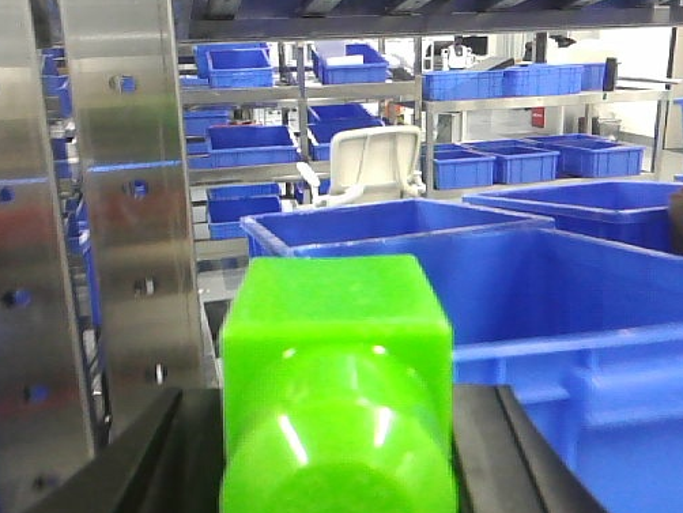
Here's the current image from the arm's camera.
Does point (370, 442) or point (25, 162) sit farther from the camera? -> Point (25, 162)
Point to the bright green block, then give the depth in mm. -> (335, 487), 76 millimetres
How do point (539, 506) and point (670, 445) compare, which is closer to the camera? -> Point (539, 506)
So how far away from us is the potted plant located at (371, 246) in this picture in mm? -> I can't find the potted plant in this picture.
